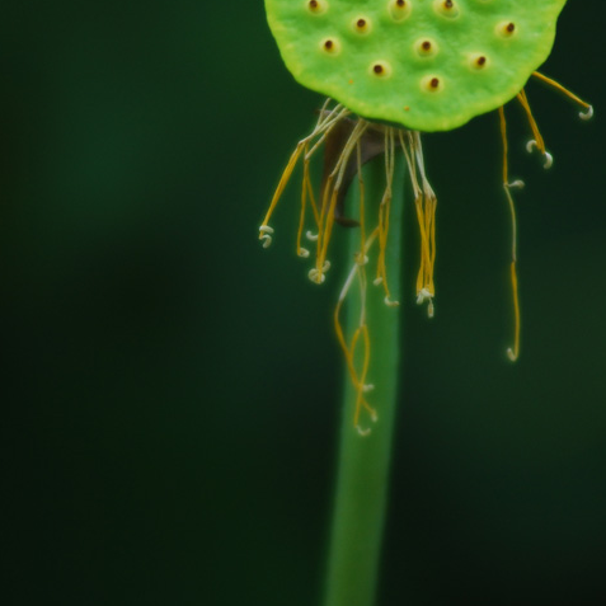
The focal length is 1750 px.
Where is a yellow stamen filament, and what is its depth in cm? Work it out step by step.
Pixel: (512, 208)
Edges: (502, 107), (515, 361)
Apparent size = sqrt((515 - 502)^2 + (361 - 107)^2) = 254 px
Real size ≈ 6.0 cm
Depth = focal length * real size / apparent size = 1750 * 6.0 / 254 = 41.3 cm
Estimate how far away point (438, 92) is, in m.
0.37
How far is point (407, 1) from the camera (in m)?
0.38
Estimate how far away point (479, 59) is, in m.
0.37
